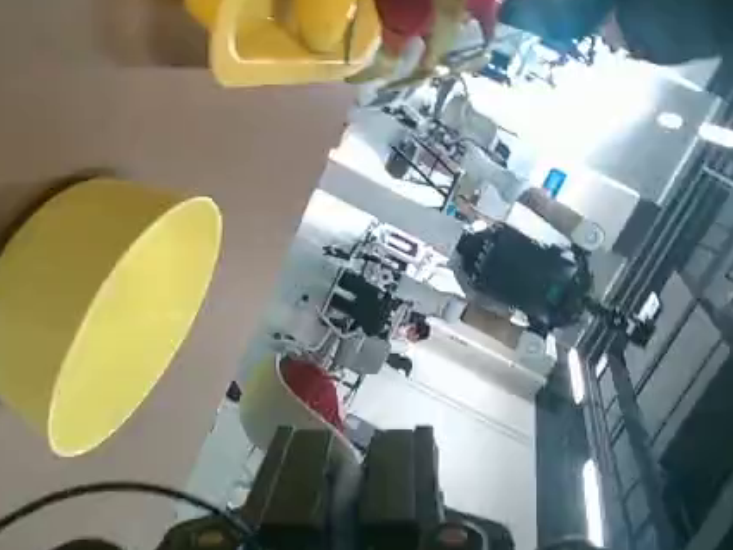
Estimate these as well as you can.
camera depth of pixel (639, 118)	243 inches
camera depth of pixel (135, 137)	12 inches
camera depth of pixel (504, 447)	264 inches
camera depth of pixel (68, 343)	9 inches
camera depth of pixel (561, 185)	261 inches
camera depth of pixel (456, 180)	229 inches
